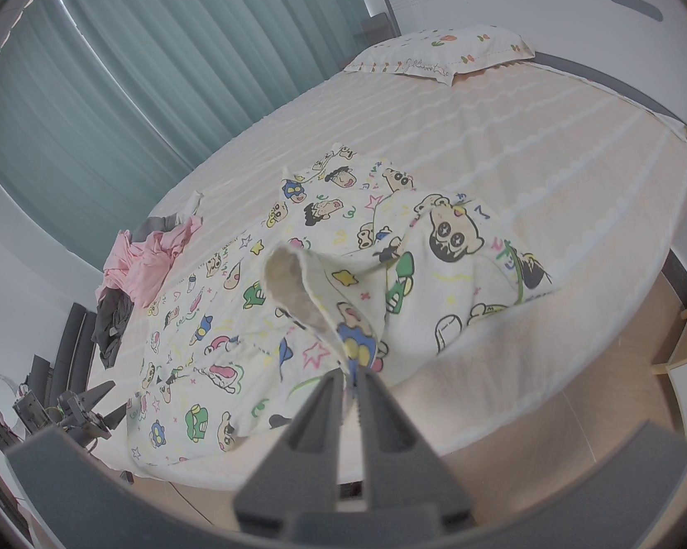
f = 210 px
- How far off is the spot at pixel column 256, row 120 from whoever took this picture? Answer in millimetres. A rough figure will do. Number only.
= 1202
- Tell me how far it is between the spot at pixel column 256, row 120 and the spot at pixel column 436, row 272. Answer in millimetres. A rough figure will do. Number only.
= 1634
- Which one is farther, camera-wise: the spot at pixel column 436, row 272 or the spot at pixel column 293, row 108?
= spot at pixel column 293, row 108
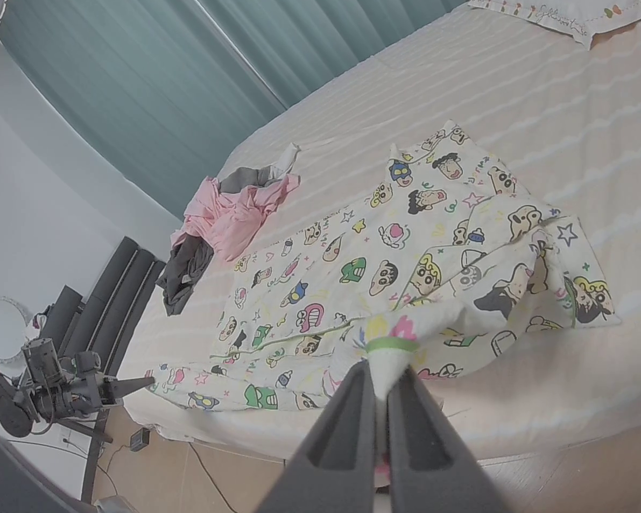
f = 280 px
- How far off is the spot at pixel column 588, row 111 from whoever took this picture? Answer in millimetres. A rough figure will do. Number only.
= 243
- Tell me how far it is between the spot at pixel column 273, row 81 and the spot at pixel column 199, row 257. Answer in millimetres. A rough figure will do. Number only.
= 1303
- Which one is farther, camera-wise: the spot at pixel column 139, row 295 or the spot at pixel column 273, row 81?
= spot at pixel column 139, row 295
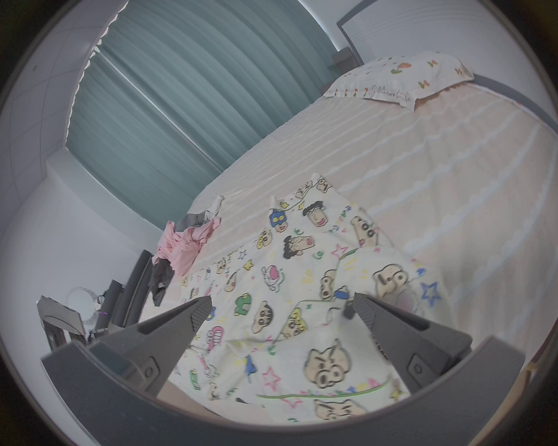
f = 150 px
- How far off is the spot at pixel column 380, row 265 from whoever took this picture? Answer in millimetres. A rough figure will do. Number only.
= 146
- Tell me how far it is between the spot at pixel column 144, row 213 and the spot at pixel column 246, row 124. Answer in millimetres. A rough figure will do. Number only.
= 2108
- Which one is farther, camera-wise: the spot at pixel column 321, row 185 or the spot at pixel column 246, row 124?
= spot at pixel column 246, row 124
